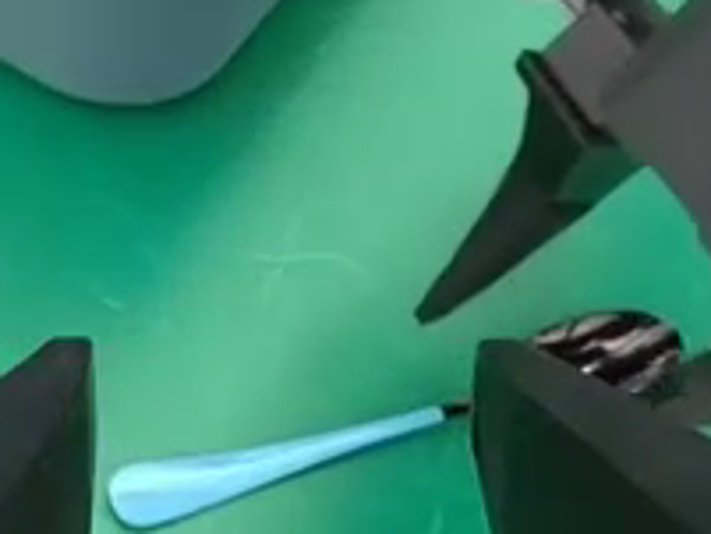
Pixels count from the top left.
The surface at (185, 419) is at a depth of 31.5 cm.
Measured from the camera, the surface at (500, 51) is 42.8 cm away.
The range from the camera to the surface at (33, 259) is 32.9 cm.
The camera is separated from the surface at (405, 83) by 40.7 cm.
